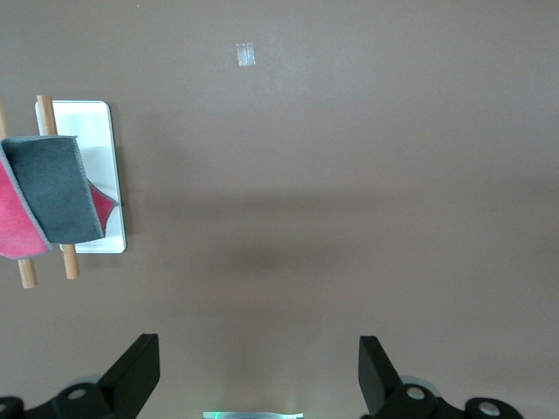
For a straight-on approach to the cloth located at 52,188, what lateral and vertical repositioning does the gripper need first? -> Along its own axes, the gripper should go toward the cloth located at 52,188 by 26.5 cm to the left and 7.1 cm up.
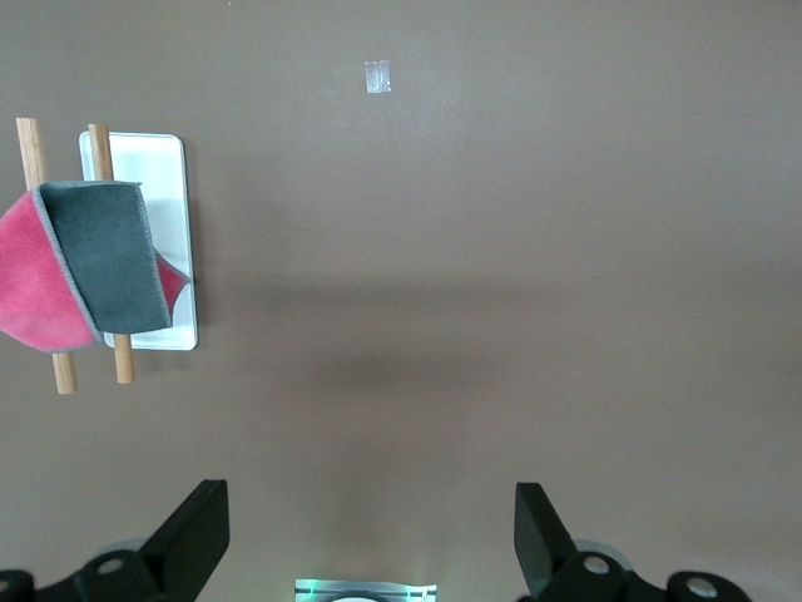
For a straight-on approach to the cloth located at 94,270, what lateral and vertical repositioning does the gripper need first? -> Along its own axes, the gripper should go toward the cloth located at 94,270 by 25.5 cm to the left and 7.1 cm up.
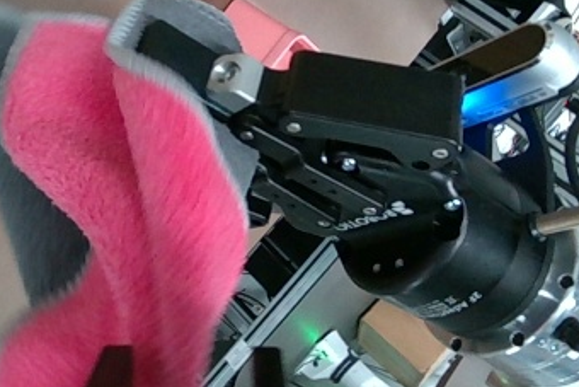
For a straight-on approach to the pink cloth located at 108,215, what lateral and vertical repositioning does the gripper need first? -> Along its own axes, the gripper should go toward the pink cloth located at 108,215 by 2.4 cm to the left and 3.9 cm up.
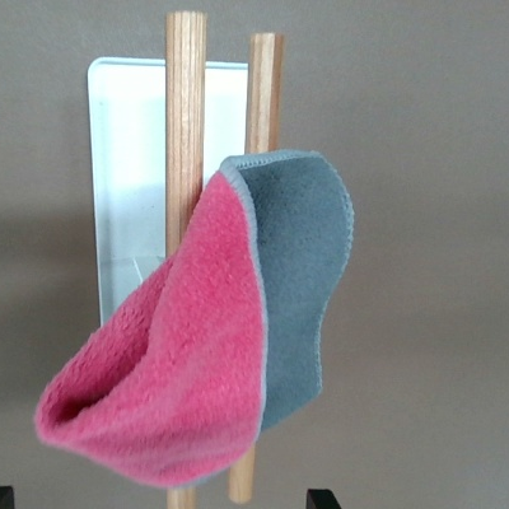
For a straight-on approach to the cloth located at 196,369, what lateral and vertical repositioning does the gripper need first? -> Along its own axes, the gripper should go toward the cloth located at 196,369 by 1.1 cm to the right and 3.9 cm up.
